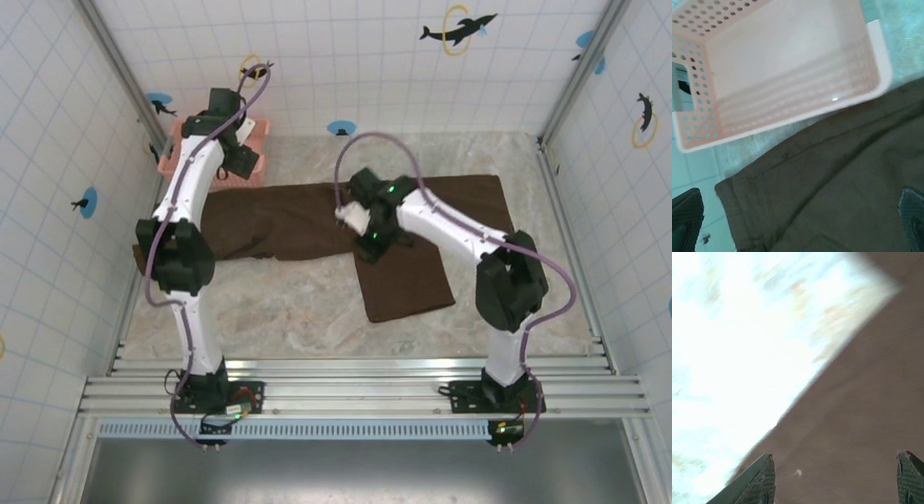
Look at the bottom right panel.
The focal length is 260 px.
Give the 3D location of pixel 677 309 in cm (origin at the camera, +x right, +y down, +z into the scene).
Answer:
(-8.7, -5.0, 19.7)

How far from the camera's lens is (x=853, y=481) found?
0.206m

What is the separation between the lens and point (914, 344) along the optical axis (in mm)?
170

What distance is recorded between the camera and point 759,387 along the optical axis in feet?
0.658

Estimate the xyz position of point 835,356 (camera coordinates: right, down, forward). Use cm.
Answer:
(2.7, -1.5, 18.3)

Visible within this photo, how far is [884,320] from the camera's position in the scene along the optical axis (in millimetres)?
170

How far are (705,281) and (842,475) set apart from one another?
18.0 centimetres

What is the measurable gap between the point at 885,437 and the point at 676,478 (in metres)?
0.182

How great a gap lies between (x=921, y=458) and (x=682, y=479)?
20.3 cm

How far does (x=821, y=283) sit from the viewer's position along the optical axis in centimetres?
17.2

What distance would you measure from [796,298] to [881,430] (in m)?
0.116

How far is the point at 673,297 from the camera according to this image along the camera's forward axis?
19.5 centimetres

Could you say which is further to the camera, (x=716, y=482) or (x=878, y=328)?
(x=716, y=482)

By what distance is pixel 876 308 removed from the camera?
0.554ft

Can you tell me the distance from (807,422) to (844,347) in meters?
0.065

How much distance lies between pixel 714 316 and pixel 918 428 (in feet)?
0.567

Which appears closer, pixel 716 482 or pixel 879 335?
pixel 879 335

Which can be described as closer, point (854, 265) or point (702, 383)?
point (854, 265)

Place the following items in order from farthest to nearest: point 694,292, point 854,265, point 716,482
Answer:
1. point 716,482
2. point 694,292
3. point 854,265

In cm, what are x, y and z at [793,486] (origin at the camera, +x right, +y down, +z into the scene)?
(-0.4, 9.1, 21.8)

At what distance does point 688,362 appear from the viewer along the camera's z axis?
206mm

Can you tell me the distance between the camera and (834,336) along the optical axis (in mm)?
179

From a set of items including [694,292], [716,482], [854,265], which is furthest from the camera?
[716,482]
